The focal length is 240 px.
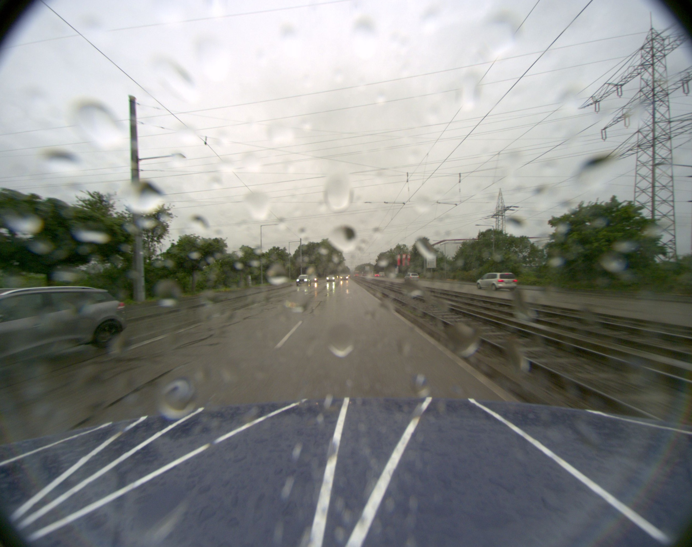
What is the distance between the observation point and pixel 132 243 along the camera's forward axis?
42.0ft

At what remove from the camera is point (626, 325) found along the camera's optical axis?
7339mm

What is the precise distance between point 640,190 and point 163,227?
55379mm

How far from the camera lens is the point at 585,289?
2177 cm

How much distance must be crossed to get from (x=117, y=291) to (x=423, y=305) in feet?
67.0

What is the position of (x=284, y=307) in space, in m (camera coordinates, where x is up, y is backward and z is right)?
(-1.62, -12.53, -3.24)

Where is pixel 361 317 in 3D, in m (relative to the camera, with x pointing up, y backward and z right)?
(-1.57, -9.26, 0.53)

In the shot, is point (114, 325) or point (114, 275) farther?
point (114, 275)

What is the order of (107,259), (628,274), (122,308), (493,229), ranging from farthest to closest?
(493,229) > (628,274) > (107,259) > (122,308)

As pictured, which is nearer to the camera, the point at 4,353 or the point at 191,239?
the point at 4,353

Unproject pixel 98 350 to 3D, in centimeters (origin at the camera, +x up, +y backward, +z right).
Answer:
(-165, -542, -554)

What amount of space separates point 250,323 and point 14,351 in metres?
5.06

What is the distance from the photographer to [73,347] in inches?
195

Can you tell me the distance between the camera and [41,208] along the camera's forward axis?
831cm

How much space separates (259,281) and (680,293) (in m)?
40.5

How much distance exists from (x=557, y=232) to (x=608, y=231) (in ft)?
11.1

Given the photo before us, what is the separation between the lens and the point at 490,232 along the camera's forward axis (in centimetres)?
5041

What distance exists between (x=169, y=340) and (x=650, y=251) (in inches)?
1203

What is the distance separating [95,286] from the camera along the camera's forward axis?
15684 millimetres

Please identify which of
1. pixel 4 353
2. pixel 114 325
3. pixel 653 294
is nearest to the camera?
pixel 4 353

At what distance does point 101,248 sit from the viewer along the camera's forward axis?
10.9 meters

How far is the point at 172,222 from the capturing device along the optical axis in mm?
17842

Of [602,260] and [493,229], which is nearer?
[602,260]
